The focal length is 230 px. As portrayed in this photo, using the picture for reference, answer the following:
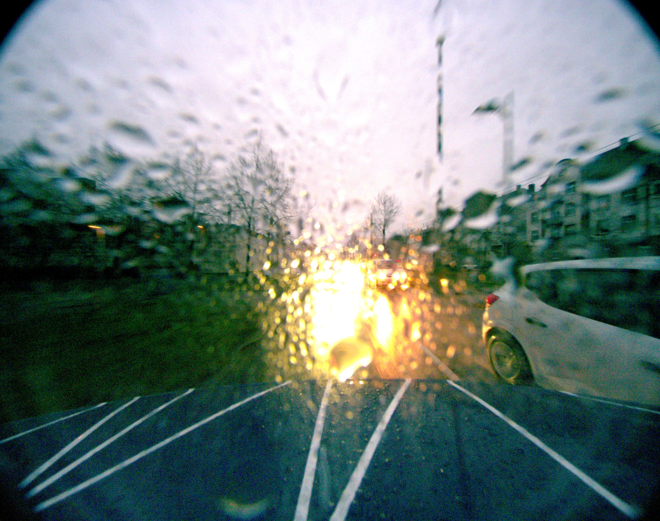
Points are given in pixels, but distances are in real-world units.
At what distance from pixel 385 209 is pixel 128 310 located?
23289 millimetres

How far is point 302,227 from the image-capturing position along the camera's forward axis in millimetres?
21333

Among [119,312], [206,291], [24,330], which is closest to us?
[24,330]

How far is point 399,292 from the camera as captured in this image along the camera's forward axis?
40.8 feet

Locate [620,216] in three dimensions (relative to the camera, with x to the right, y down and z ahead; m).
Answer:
(37.98, -6.08, 30.38)

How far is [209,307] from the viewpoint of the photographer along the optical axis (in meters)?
8.37

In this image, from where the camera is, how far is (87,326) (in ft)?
18.6

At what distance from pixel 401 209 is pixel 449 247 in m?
59.7

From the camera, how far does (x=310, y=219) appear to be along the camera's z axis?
20635 mm

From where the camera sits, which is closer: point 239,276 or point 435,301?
point 435,301

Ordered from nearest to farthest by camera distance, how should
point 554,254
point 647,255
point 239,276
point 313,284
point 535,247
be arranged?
point 313,284
point 239,276
point 647,255
point 554,254
point 535,247

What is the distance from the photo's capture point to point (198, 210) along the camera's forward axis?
2221 centimetres

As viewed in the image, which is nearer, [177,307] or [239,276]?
[177,307]

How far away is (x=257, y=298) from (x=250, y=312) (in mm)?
2938

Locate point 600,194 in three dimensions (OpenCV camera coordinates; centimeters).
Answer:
(3804, -968, 3278)

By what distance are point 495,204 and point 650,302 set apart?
71864mm

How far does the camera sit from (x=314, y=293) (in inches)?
472

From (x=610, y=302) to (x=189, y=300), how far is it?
1135 cm

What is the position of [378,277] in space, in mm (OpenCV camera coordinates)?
(2640, 788, 13016)

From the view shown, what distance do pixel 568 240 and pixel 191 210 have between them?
52.7m

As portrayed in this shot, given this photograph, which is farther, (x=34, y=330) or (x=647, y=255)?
(x=647, y=255)

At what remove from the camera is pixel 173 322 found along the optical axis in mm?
6140

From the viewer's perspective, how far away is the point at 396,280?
41.6ft
